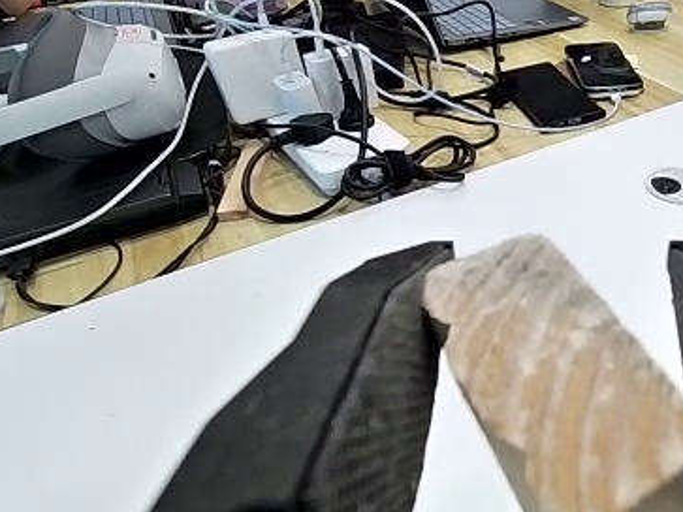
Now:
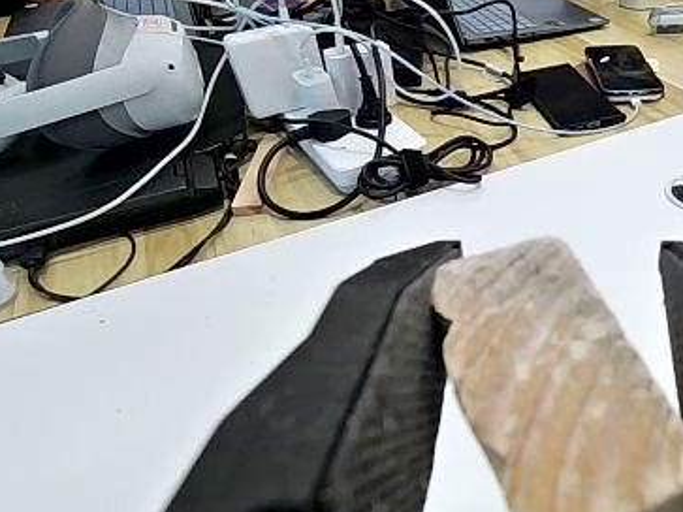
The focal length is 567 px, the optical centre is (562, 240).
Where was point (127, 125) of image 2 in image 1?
[109, 134]
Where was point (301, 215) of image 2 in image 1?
[287, 218]
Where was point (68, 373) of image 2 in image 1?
[59, 380]
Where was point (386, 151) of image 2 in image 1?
[369, 153]
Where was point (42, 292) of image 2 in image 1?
[30, 302]
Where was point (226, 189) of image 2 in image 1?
[211, 195]
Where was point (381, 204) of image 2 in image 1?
[365, 205]
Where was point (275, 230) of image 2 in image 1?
[261, 234]
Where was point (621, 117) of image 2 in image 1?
[602, 113]
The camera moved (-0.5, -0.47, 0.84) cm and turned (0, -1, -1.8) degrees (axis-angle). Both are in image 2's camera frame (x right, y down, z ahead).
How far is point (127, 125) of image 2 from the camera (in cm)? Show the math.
Same point in image 1: (109, 134)
Lens distortion: small
Corrected for the turn = (109, 134) rotated by (0, 1, 1.8) degrees = (128, 122)
Disparity in y = 122 - 125 = -3 px, too small to triangulate
Depth ≈ 48.4 cm
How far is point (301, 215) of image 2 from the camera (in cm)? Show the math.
Same point in image 1: (287, 218)
Lens distortion: small
Corrected for the turn = (287, 218) rotated by (0, 1, 1.8) degrees = (300, 210)
Disparity in y = 210 - 215 = -5 px, too small to triangulate
Depth ≈ 47.4 cm
